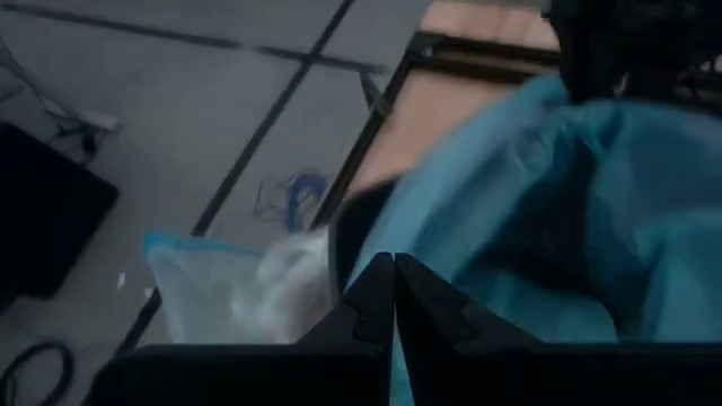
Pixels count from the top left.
the spot at pixel <340, 140> distance to camera (m) = 1.70
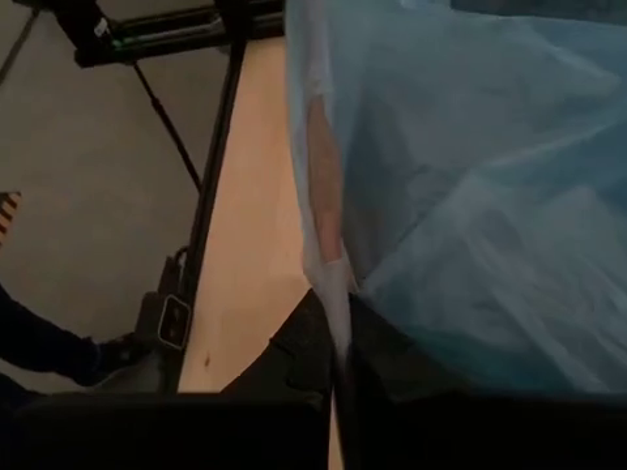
the spot at pixel <329, 336> distance to camera (m) = 0.08
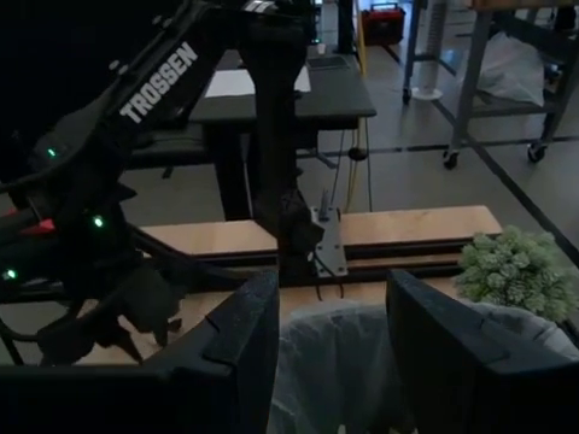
the spot at pixel <91, 194> distance to camera (m) = 0.38
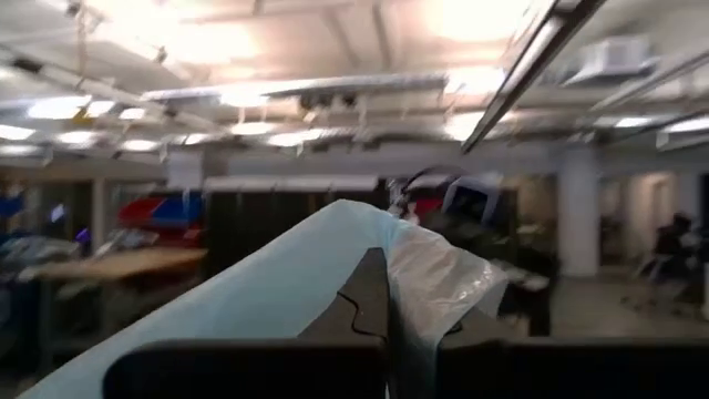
the spot at pixel <472, 39> distance to camera (m) = 3.04
